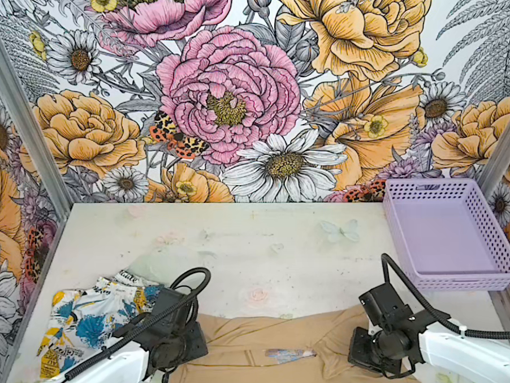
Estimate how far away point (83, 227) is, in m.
1.185
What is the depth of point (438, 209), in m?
1.231
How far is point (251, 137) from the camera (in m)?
1.105
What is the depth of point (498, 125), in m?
1.078
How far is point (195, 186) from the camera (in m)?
1.233
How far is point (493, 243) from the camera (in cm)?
109.5
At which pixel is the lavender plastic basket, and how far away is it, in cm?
(433, 224), 121.3 cm
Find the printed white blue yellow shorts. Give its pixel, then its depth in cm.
(82, 324), 96.0 cm
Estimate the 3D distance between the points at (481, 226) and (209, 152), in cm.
75.3
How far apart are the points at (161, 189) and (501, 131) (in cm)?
91.6
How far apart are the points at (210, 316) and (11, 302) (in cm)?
46.9
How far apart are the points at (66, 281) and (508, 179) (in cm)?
117.2
